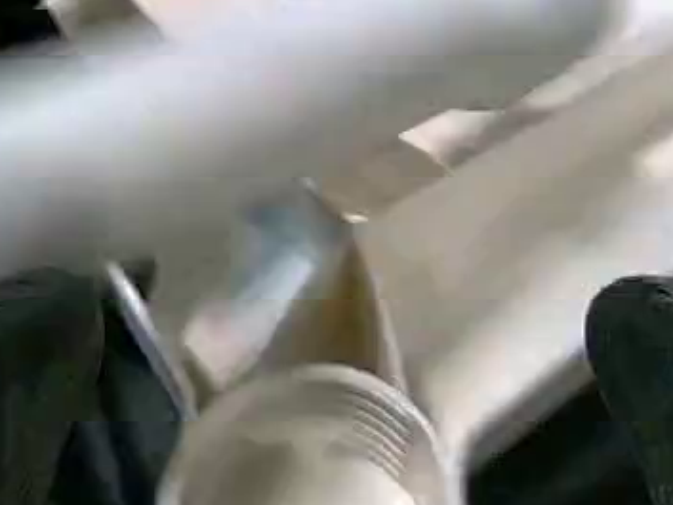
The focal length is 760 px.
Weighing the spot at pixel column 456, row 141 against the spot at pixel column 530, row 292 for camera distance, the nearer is the spot at pixel column 530, row 292.
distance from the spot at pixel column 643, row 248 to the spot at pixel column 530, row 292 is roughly 4.0 cm
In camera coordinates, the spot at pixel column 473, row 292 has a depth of 21.9 cm.
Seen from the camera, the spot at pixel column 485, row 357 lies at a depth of 20.4 cm.
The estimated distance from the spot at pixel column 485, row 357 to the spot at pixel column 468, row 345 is 0.6 cm.
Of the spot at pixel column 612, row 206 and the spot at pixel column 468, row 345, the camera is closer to the spot at pixel column 468, row 345.
